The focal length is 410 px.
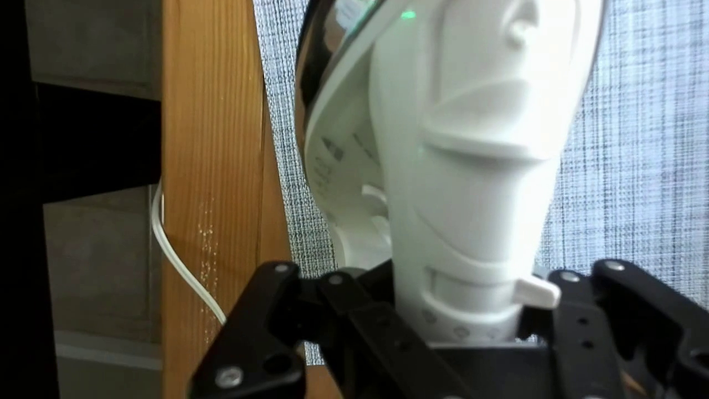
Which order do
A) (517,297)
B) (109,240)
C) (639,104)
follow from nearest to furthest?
(517,297), (639,104), (109,240)

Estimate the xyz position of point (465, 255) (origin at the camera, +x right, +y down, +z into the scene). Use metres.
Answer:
(0.026, 0.013, 0.099)

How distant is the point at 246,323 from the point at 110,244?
1.10 m

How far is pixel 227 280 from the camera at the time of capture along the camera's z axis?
336mm

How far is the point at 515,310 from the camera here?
109 millimetres

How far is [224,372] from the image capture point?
0.09 meters

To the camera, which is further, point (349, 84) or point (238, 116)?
point (238, 116)

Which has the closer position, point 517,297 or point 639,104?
point 517,297

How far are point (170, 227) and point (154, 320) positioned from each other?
33.29 inches

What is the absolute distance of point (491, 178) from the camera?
0.09 metres

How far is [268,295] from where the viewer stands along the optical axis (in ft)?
0.37

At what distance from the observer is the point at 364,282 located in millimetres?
125

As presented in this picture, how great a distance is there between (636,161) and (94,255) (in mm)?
1149

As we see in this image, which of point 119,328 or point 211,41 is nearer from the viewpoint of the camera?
point 211,41

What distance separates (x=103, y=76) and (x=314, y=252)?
927mm

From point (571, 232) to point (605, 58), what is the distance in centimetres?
12.3

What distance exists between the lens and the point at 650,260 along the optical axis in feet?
0.96

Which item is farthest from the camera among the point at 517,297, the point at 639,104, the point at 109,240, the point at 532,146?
the point at 109,240

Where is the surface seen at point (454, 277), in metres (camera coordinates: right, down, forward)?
(0.025, 0.019, 0.103)

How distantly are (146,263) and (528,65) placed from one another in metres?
1.11

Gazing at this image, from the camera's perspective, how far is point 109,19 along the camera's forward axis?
0.93 m

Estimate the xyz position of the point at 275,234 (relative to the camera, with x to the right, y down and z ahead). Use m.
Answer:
(-0.065, 0.026, 0.324)

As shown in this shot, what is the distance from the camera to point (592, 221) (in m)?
0.29
